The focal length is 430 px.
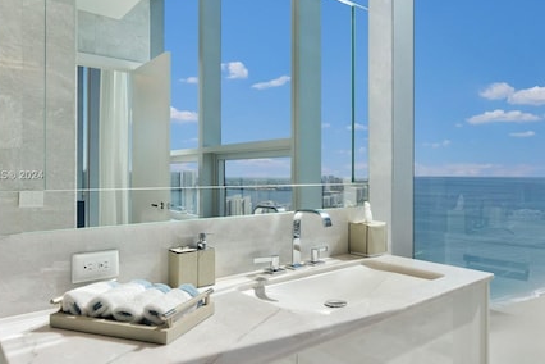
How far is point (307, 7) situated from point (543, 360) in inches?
64.5

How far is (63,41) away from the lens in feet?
3.52

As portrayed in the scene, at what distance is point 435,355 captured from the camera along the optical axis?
128 cm

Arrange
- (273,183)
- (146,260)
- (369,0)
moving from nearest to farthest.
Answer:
1. (146,260)
2. (273,183)
3. (369,0)

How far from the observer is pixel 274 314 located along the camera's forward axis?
1.03 metres

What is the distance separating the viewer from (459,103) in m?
1.89

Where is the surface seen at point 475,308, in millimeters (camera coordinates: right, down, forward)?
(700, 434, 1464)

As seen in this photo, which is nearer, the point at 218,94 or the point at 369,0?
the point at 218,94

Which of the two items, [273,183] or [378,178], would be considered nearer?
[273,183]

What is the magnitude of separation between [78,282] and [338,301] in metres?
0.78

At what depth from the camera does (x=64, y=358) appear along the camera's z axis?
789 mm

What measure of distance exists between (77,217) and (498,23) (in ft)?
5.67

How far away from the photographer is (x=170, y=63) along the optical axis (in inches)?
49.9

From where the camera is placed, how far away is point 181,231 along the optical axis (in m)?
1.29

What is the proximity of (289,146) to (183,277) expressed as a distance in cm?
65

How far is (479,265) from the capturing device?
182cm

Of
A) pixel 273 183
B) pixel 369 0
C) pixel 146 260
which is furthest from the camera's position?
pixel 369 0

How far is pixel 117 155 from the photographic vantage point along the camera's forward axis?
1.17 m

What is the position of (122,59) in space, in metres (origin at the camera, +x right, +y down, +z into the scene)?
(-0.40, -0.33, 1.17)

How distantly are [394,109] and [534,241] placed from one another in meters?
0.82

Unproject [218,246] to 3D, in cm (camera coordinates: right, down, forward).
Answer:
(-17, 20, 138)

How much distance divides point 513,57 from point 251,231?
1.26 m

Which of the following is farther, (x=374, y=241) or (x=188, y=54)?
(x=374, y=241)
